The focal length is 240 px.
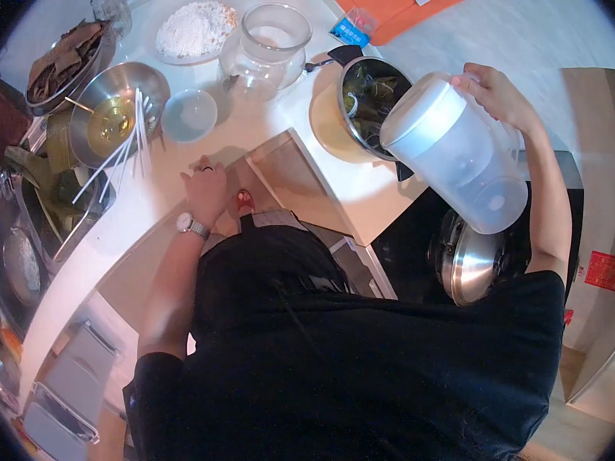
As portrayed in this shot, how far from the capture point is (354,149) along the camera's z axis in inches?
22.61

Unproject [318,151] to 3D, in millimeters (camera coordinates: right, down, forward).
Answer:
(26, -190, 546)

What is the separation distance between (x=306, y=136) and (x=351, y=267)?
1124mm

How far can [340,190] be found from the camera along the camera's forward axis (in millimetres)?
588

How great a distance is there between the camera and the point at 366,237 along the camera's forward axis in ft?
2.078

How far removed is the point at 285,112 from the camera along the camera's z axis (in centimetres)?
50.0

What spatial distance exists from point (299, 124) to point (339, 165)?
5.64 inches

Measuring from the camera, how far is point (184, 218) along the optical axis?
1.014 feet

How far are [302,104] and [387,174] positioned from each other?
301 mm

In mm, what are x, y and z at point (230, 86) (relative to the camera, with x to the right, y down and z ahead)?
(-168, -307, 417)

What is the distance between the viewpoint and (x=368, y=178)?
60.9 centimetres

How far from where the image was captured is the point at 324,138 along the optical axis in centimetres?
53.7

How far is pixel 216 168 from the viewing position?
0.432 m

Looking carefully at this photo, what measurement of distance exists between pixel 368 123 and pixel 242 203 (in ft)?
3.095

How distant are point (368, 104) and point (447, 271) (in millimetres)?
502

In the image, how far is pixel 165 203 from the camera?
430mm

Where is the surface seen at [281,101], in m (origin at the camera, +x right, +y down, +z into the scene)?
(-0.064, -0.301, 0.490)
